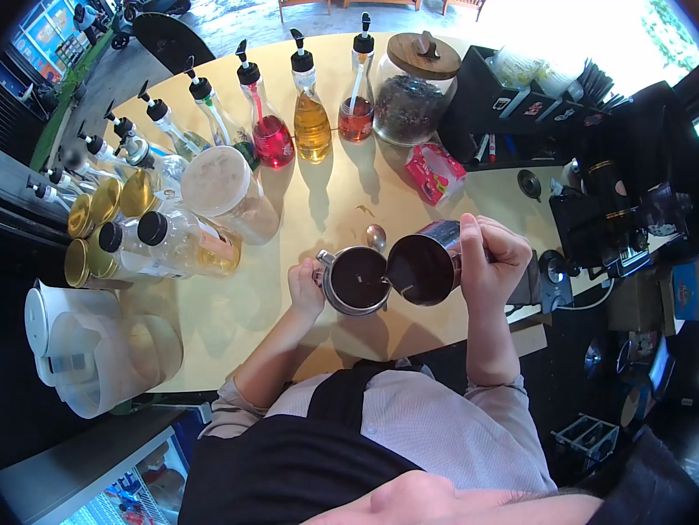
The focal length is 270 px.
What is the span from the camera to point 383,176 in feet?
1.685

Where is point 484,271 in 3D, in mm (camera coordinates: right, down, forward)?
(109, 7, 199)

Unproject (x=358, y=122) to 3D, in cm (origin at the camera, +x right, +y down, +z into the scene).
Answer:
(1.6, -26.5, 45.8)

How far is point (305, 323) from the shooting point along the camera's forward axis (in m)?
0.398

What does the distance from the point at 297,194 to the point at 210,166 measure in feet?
0.760

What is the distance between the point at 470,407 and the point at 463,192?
0.426m

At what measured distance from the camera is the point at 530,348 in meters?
1.144

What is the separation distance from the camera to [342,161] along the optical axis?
512 millimetres

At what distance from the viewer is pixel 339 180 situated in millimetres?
509

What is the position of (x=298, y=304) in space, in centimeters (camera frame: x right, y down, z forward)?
(-7.5, 6.1, 38.9)

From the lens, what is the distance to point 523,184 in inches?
20.89

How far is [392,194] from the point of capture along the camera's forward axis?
1.672ft

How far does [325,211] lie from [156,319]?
408 millimetres

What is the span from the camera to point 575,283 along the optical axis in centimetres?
50.3

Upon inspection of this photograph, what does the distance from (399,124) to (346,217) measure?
21.1 centimetres

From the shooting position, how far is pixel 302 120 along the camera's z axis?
39.5 centimetres

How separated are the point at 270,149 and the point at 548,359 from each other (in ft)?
6.898

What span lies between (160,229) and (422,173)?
0.452 metres
